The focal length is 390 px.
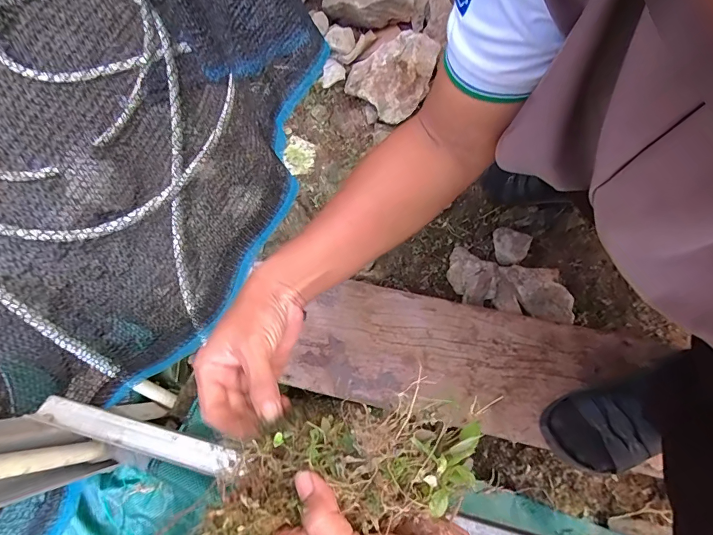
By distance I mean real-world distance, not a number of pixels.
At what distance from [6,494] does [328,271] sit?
387 millimetres

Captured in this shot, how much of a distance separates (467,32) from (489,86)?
0.039 meters

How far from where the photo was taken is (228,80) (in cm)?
52.9

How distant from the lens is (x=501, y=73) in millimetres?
261

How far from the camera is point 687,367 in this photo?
1.466ft

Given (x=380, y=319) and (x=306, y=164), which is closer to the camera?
(x=380, y=319)

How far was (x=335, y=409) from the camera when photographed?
55.2 centimetres

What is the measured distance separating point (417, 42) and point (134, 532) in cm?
89.9

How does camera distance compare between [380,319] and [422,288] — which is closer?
[380,319]

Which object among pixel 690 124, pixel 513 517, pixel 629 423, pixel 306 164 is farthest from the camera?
pixel 306 164

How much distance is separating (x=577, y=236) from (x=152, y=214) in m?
0.633

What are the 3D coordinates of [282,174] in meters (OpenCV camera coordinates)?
(-0.112, -0.142, 0.599)

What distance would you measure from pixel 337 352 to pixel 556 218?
0.432 meters

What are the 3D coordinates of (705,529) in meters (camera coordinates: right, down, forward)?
(0.239, 0.180, 0.269)

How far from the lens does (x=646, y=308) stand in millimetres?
598

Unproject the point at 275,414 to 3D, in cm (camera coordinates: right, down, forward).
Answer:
(-5.7, 10.4, 27.5)

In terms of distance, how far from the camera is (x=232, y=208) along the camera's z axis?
0.523 metres

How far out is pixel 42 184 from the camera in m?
0.353

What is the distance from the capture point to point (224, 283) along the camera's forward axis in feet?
1.760

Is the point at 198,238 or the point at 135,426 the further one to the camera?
the point at 198,238

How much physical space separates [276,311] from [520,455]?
18.78 inches

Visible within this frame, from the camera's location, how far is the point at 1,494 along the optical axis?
0.378m

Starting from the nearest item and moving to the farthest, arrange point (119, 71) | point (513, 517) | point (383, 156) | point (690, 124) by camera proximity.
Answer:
point (690, 124) < point (383, 156) < point (119, 71) < point (513, 517)
